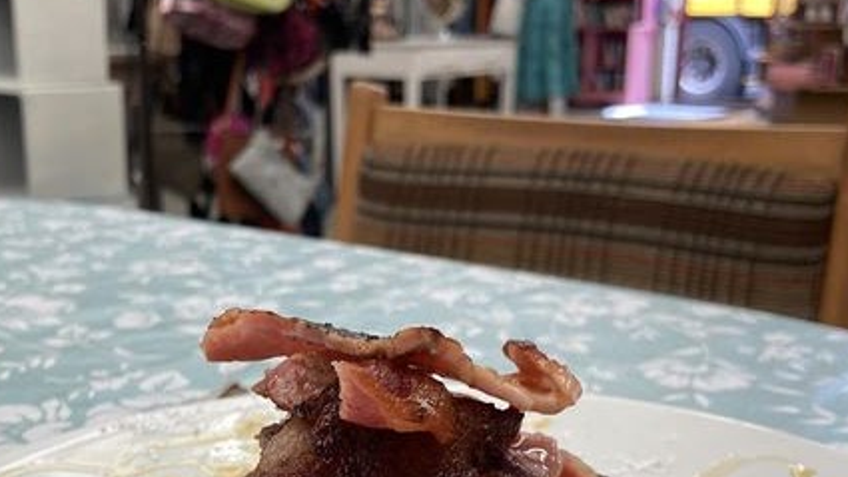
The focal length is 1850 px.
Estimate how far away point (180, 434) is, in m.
1.15
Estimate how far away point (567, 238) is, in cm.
159.9
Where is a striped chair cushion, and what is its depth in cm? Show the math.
Position in the image: (607, 218)
Opposite edges: (360, 190), (827, 246)
Size in the image = sqrt((827 - 360)^2 + (246 - 190)^2) = 470 px
Real size ≈ 40.0 cm
Depth = focal length * real size / size in the image = 1850 * 40.0 / 470 = 157.4 cm
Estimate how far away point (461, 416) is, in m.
1.01
